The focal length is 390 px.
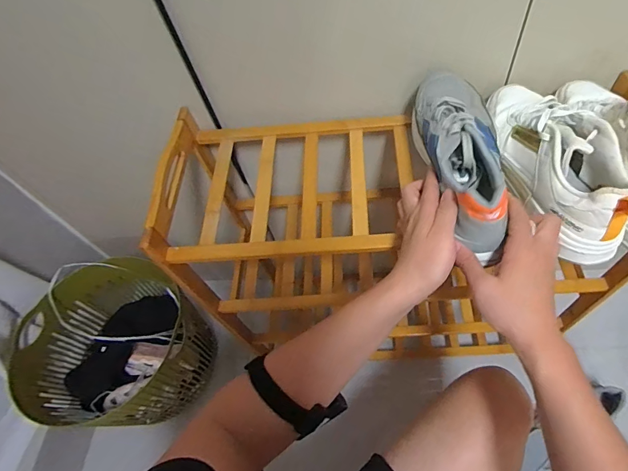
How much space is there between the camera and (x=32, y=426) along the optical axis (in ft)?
3.075

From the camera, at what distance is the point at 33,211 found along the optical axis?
101.9 cm

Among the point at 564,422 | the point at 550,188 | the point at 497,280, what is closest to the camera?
the point at 564,422

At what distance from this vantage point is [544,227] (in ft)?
1.312

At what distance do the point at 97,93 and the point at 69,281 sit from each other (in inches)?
21.00

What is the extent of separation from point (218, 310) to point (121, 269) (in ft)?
1.490

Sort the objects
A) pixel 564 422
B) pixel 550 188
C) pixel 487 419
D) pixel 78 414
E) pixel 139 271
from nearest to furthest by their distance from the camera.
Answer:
pixel 564 422 → pixel 550 188 → pixel 487 419 → pixel 78 414 → pixel 139 271

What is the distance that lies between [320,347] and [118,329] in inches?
35.03

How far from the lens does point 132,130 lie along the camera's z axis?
4.223 ft

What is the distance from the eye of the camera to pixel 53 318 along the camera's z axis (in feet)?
3.160

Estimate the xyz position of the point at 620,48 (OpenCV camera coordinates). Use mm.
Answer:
(475, -291, 555)

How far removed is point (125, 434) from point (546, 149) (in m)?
1.156

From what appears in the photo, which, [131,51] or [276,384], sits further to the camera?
[131,51]

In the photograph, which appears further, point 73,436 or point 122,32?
point 122,32

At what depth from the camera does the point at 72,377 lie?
37.78 inches

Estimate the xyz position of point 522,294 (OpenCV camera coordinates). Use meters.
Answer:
(0.206, 0.058, 0.363)

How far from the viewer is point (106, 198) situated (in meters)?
1.309

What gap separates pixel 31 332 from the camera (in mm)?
919

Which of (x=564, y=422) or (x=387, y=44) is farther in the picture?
(x=387, y=44)

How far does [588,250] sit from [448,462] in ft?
1.050

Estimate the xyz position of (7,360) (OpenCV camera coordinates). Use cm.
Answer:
(-63.1, 26.1, 88.0)

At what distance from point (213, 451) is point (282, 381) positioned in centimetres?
8.5

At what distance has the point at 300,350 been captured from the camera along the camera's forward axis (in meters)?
0.416
